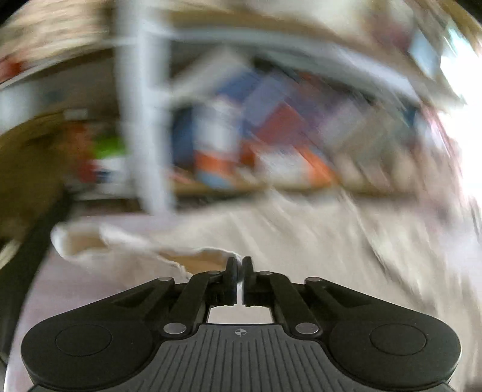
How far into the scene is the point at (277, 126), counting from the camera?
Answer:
411 mm
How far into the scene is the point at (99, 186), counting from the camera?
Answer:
401 mm
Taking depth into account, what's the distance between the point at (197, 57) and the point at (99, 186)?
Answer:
332 mm
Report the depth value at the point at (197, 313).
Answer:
68 mm
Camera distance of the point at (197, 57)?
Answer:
371 mm
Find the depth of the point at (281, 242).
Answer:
325 mm
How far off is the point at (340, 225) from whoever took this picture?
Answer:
357 mm
